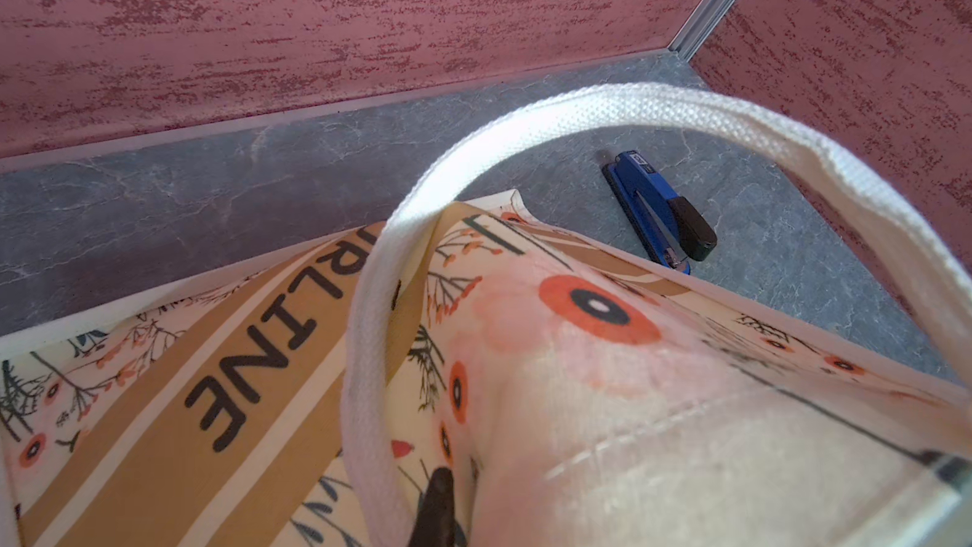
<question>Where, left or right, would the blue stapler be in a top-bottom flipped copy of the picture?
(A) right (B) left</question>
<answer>A</answer>
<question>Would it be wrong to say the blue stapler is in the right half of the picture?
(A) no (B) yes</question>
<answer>A</answer>
